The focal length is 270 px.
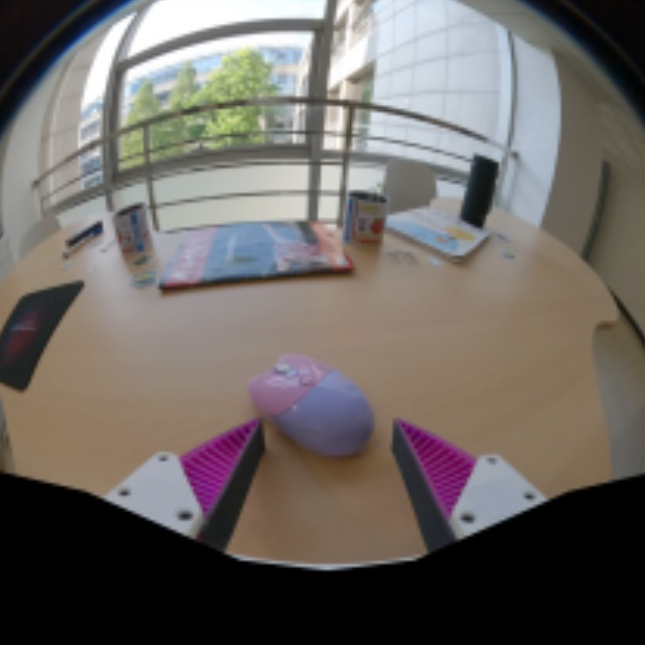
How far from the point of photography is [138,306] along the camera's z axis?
0.981 feet

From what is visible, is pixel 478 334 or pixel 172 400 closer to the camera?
pixel 172 400

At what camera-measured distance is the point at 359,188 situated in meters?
1.672

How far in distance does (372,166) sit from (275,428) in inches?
71.60

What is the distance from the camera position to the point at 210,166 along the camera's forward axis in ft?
4.732

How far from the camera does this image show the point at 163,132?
117.2cm

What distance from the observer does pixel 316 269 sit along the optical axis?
1.223 ft

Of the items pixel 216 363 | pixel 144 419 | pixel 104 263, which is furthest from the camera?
pixel 104 263

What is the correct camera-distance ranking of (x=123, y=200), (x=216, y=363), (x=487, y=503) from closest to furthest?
(x=487, y=503) → (x=216, y=363) → (x=123, y=200)

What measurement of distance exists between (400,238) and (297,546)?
0.511 metres

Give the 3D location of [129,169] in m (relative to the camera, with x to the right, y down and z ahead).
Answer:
(-1.371, -1.076, 1.300)

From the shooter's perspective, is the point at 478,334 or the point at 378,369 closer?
the point at 378,369

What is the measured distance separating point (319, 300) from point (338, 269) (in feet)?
0.247

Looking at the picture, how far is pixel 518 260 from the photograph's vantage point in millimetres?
515

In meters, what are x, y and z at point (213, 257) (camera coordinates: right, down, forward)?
(-0.168, -0.101, 0.389)

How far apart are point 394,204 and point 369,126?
64.9 cm

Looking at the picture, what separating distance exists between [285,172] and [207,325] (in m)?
1.632

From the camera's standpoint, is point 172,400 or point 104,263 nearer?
point 172,400

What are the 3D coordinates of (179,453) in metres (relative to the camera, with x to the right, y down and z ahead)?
(-0.111, 0.101, 0.171)

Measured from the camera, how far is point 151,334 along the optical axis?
0.866 feet

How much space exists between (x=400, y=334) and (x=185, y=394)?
226mm

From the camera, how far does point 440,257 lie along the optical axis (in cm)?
45.4

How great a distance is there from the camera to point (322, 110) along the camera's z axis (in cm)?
129.2
